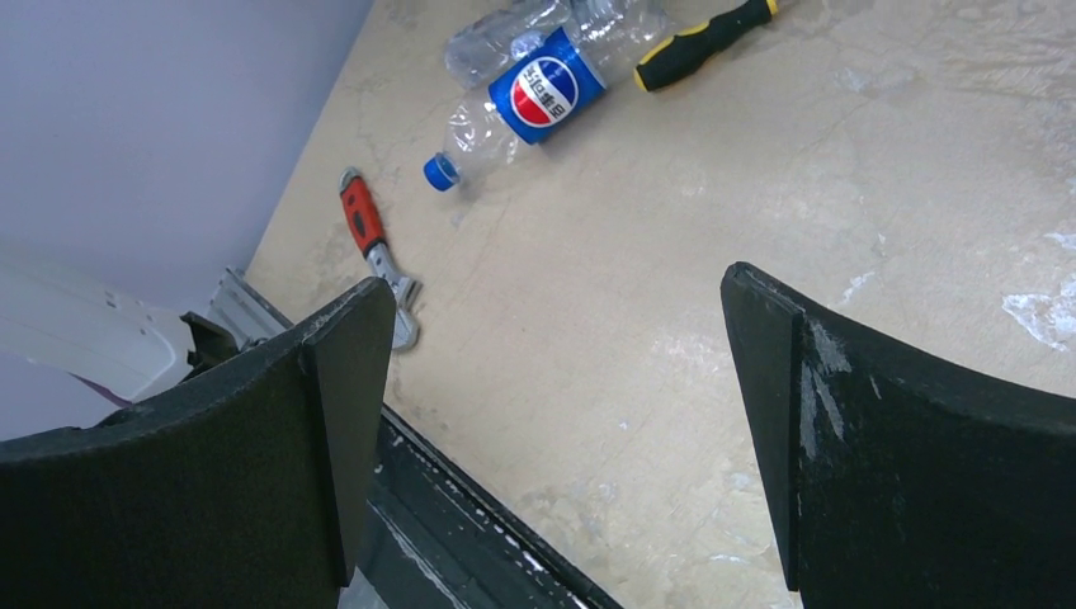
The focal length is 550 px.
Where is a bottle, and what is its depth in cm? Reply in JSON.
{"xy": [509, 113], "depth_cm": 43.2}
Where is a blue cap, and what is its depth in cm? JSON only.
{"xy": [438, 170], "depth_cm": 47.6}
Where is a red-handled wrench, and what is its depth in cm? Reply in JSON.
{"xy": [360, 209], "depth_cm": 56.9}
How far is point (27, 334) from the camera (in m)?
0.35
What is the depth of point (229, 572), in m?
0.07
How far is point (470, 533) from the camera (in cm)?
40.3
